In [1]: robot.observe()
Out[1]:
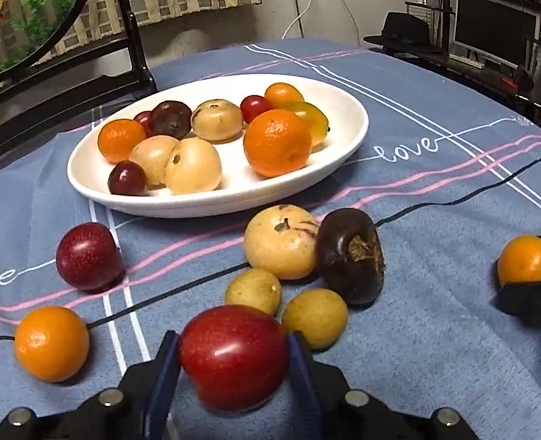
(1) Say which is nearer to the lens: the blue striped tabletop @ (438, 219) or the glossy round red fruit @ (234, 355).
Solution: the glossy round red fruit
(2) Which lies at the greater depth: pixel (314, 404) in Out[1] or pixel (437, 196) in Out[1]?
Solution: pixel (437, 196) in Out[1]
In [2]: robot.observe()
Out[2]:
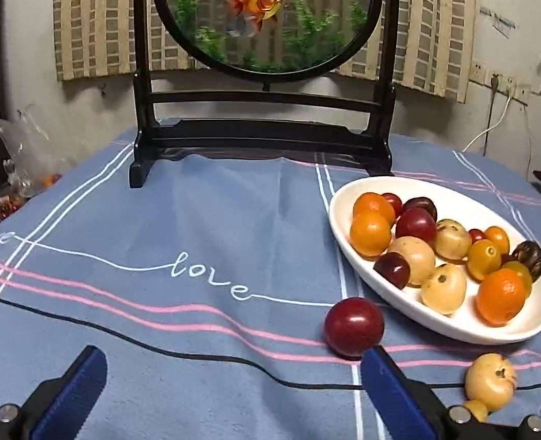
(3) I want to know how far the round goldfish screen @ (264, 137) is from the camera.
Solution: 443 mm
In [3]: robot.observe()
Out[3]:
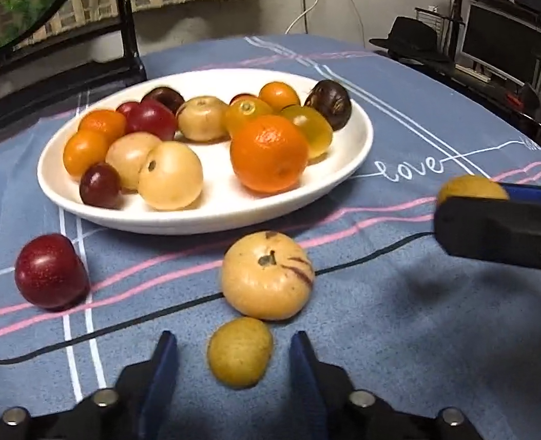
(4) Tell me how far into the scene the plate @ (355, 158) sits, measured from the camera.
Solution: 176 mm
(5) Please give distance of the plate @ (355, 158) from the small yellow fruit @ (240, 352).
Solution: 124 mm
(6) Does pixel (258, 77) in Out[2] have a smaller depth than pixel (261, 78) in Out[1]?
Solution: no
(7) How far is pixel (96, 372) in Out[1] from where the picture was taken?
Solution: 123 mm
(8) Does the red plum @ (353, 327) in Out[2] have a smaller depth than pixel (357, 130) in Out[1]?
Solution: yes
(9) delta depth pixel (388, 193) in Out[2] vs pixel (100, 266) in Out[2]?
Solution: 96 mm
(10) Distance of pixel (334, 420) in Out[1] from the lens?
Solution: 69 mm
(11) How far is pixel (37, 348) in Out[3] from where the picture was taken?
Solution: 115 mm
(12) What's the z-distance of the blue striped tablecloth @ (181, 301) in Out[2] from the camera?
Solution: 208 mm
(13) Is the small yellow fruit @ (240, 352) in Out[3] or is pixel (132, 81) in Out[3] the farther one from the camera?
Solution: pixel (132, 81) in Out[3]
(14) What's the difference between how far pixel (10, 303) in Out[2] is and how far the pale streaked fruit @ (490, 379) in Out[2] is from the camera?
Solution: 34 mm
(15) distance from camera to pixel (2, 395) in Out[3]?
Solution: 90 mm
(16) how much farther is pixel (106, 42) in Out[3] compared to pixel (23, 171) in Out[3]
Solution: 573 mm
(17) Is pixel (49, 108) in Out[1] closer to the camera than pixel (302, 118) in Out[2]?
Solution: yes
